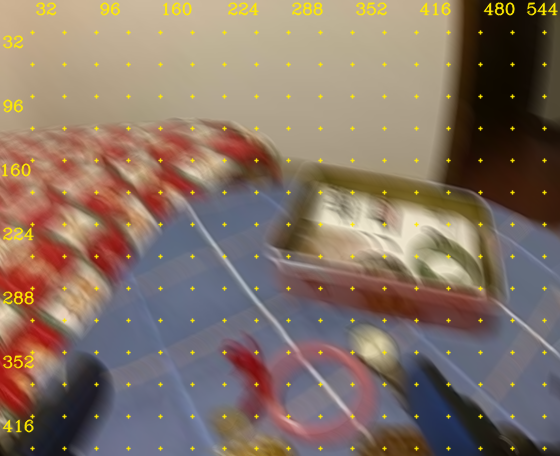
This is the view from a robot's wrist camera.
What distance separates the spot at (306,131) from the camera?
Around 148.1 cm.
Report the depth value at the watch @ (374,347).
Around 25.4 cm.
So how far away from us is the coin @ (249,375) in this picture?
Around 24.6 cm.
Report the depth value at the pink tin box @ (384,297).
Around 27.2 cm.
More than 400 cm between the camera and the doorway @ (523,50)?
No.
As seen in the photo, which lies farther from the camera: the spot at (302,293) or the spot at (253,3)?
The spot at (253,3).
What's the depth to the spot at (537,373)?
Around 22.1 cm.
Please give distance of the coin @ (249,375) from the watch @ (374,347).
Around 9.8 cm.
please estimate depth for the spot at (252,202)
Around 42.3 cm.
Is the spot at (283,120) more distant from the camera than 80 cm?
Yes.
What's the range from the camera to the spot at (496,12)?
Around 195.7 cm.
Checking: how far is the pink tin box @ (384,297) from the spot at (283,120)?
Around 131.5 cm.
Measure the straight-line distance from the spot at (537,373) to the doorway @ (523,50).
Around 294.4 cm.
